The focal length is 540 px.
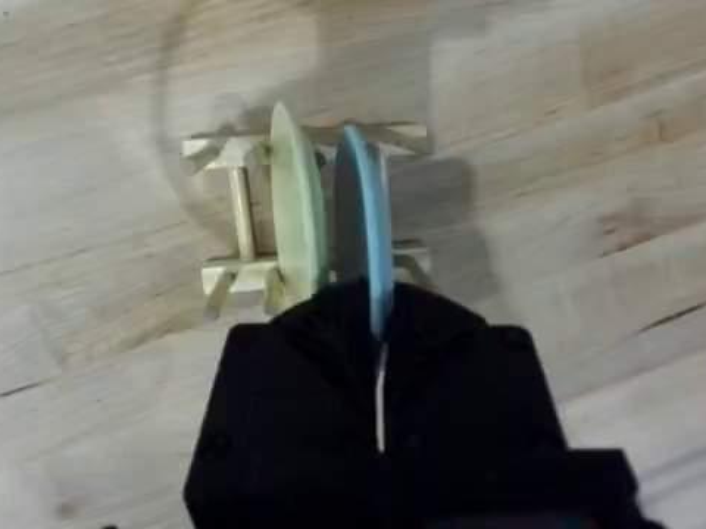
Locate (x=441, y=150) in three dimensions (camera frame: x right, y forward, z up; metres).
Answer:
(0.051, 0.303, 0.065)

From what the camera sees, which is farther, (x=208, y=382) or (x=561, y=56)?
(x=208, y=382)

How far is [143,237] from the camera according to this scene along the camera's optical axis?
299mm

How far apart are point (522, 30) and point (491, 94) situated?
0.038 meters

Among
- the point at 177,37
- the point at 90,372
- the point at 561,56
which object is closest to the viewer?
the point at 177,37

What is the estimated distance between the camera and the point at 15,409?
318 mm

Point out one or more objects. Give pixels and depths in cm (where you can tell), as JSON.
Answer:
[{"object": "cream plate", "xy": [293, 199]}, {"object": "pale blue plate", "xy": [359, 221]}, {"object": "dish rack", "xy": [244, 209], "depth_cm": 29.4}]

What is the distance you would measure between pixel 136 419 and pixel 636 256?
32.3 cm

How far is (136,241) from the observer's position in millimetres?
299

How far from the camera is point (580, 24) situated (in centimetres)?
29.2

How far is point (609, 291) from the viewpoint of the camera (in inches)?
13.30

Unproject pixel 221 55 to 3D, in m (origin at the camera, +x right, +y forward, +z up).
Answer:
(-0.067, 0.278, 0.108)

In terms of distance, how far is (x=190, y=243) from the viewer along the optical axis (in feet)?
0.992

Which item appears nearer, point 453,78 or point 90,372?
point 453,78

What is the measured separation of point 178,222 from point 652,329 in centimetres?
30.5

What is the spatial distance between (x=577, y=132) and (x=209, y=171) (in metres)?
0.210

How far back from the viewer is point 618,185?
319 mm

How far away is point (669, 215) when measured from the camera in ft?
1.075
